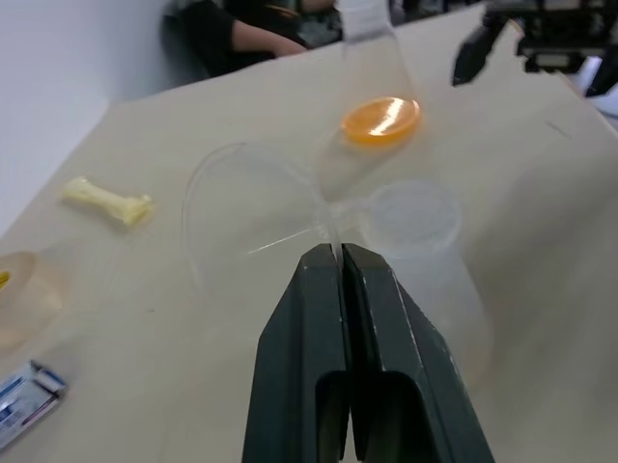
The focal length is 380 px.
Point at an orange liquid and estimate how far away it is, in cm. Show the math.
Pixel: (381, 118)
Edge pixels: (344, 134), (419, 109)
Span in pixels = sqrt((419 - 344)**2 + (134 - 109)**2) = 79 px
Actual span ~ 9.4 cm
Distance from the camera = focal length * actual span / span in pixels = 380 * 9.4 / 79 = 45.2 cm
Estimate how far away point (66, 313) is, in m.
0.412
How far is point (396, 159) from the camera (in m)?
0.417
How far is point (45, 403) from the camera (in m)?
0.314
